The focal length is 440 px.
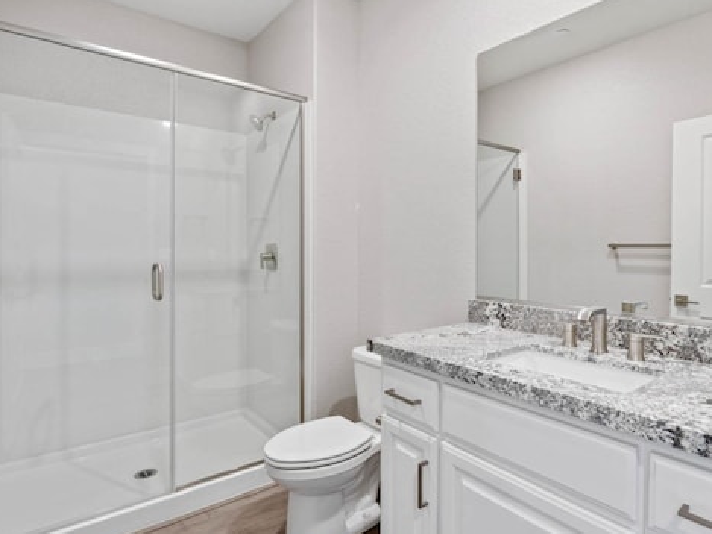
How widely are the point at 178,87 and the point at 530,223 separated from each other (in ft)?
5.89

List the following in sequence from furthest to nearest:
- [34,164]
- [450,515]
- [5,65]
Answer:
[34,164] → [5,65] → [450,515]

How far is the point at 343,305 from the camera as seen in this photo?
2502 mm

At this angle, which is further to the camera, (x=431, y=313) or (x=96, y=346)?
(x=96, y=346)

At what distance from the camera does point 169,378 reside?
2526mm

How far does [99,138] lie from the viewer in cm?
238

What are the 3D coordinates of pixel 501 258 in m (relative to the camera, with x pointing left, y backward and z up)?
(-0.59, -1.76, 0.04)

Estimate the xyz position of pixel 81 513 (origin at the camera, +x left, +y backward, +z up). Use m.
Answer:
(1.15, -1.97, -1.03)

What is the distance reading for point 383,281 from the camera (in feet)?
7.66

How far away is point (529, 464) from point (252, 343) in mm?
1921

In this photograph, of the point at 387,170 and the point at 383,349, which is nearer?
the point at 383,349

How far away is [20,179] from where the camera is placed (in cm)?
219

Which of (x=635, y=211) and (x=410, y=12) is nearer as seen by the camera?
(x=635, y=211)

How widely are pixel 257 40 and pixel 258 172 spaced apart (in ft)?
3.48

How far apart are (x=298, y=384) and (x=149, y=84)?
5.64 ft

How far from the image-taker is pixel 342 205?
8.12 feet

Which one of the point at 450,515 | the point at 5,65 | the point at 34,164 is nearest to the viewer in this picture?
the point at 450,515

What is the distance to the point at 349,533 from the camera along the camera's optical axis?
6.02 ft

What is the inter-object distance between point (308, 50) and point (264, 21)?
2.02 feet

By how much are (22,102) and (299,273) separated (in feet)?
4.98

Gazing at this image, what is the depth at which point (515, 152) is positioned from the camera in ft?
5.55

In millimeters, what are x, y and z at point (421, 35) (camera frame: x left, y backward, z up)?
(-313, -2032, 1101)

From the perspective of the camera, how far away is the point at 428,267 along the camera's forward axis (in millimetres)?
2056
